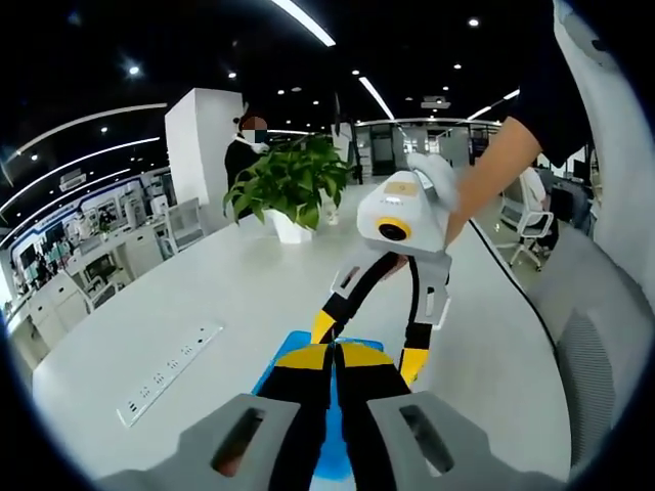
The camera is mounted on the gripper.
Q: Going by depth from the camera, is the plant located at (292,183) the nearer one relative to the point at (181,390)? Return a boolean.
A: False
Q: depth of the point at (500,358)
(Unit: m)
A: It's about 0.200 m away.
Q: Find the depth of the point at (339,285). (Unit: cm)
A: Roughly 20.9 cm.
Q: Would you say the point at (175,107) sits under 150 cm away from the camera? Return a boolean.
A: False
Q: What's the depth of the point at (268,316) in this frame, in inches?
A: 14.8 in, roughly.
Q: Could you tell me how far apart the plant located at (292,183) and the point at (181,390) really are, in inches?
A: About 20.7 in.
